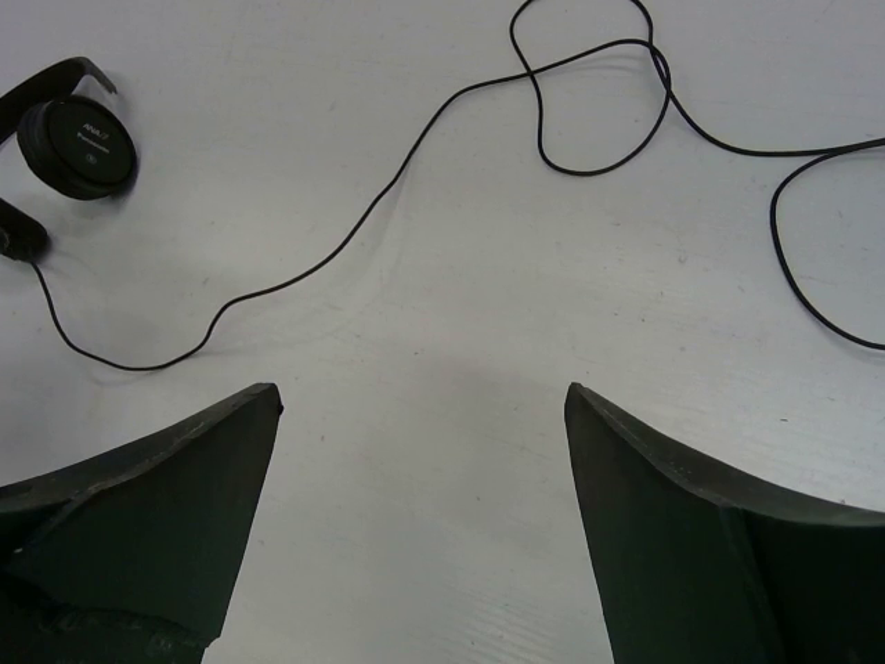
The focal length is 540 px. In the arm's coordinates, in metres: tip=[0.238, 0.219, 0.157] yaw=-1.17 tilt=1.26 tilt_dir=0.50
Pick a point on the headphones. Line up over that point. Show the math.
Headphones: at (75, 144)
Going straight down, the gripper lands at: (509, 465)
Error right in the picture ≈ -0.287 m
Error up in the picture ≈ 0.219 m
Picture right, in the arm's axes = (cos(yaw), sin(yaw)) = (cos(-1.17), sin(-1.17)) = (0.390, -0.921)
Picture up, in the arm's axes = (-sin(yaw), cos(yaw)) = (0.921, 0.390)
Move = error right · picture right + error up · picture up = -0.287 · (0.390, -0.921) + 0.219 · (0.921, 0.390) = (0.090, 0.350) m
Target = tip + move = (0.238, 0.219) + (0.090, 0.350) = (0.328, 0.569) m
Distance to move = √(0.090² + 0.350²) = 0.361 m
Lined up already (within 0.02 m)? 0.361 ≥ 0.02, so no
